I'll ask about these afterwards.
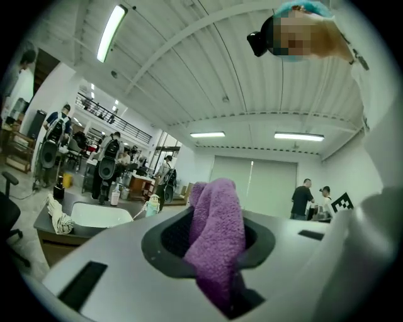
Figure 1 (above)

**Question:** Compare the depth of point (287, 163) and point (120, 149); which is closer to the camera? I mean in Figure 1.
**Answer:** point (120, 149)

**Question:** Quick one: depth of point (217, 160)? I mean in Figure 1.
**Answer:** 4.39 metres

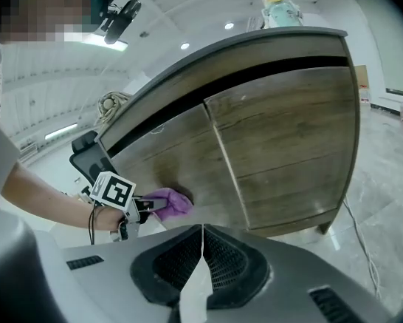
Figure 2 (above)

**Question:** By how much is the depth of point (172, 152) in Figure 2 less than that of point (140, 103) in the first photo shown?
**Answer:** 2.03 metres

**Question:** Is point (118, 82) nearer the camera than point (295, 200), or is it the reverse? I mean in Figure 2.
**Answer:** point (295, 200)

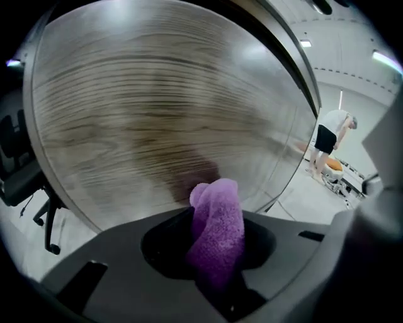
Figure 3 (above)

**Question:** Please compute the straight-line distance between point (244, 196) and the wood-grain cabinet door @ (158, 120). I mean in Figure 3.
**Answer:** 0.22 metres

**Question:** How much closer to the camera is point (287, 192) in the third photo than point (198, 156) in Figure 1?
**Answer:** 3.95 metres

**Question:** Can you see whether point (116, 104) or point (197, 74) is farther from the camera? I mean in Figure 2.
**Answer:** point (116, 104)

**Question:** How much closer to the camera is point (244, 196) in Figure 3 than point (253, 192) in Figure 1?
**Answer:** 3.05 metres

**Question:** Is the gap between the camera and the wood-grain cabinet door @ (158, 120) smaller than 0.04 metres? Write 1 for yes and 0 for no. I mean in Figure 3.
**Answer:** 0

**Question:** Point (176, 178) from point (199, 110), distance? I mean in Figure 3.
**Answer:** 0.07 metres

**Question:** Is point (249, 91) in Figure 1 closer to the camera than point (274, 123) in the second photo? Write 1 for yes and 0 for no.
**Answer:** 0

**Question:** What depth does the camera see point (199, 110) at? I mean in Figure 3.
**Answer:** 0.07 metres

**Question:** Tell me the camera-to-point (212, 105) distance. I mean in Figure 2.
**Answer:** 0.22 metres

